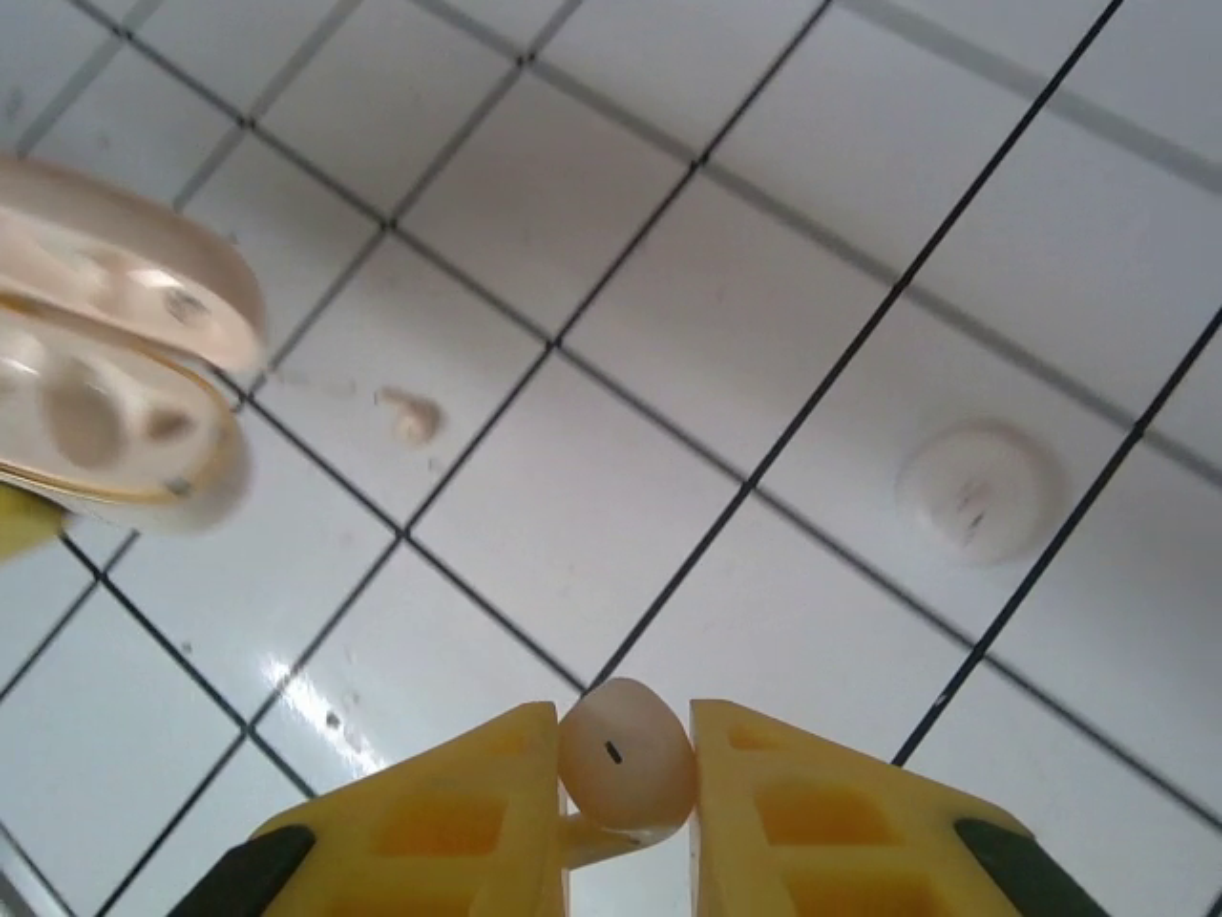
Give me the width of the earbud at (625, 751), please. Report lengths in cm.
It's about 1.4 centimetres across.
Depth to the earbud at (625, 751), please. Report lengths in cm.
I'd estimate 8.2 centimetres.
